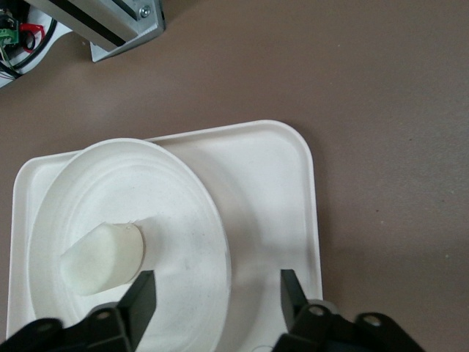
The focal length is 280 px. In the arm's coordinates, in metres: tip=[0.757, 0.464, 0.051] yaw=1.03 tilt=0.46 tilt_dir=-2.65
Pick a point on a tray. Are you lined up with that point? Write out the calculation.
Tray: at (253, 165)
Spot straight below the gripper: (244, 266)
Offset right in the image ≈ 0.008 m
Offset up in the image ≈ 0.072 m
Image right, in the arm's axes = (cos(yaw), sin(yaw)) = (cos(1.03), sin(1.03)) = (0.515, 0.857)
Image up, in the arm's axes = (-sin(yaw), cos(yaw)) = (-0.857, 0.515)
Move = offset right × image right + offset up × image up = 0.008 × (0.515, 0.857) + 0.072 × (-0.857, 0.515) = (-0.058, 0.044) m
Target = tip + move = (0.757, 0.464) + (-0.058, 0.044) = (0.699, 0.508) m
Distance to move = √((-0.058)² + 0.044²) = 0.073 m
Lined up (within 0.02 m)? 0.073 ≥ 0.02, so no
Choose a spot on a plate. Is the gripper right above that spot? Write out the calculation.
Plate: at (122, 180)
Spot straight below the gripper: (244, 266)
Offset right in the image ≈ -0.105 m
Offset up in the image ≈ 0.066 m
Image right, in the arm's axes = (cos(yaw), sin(yaw)) = (cos(1.03), sin(1.03)) = (0.515, 0.857)
Image up, in the arm's axes = (-sin(yaw), cos(yaw)) = (-0.857, 0.515)
Move = offset right × image right + offset up × image up = -0.105 × (0.515, 0.857) + 0.066 × (-0.857, 0.515) = (-0.111, -0.056) m
Target = tip + move = (0.757, 0.464) + (-0.111, -0.056) = (0.646, 0.408) m
Distance to move = √((-0.111)² + (-0.056)²) = 0.124 m
Lined up (within 0.02 m)? 0.124 ≥ 0.02, so no
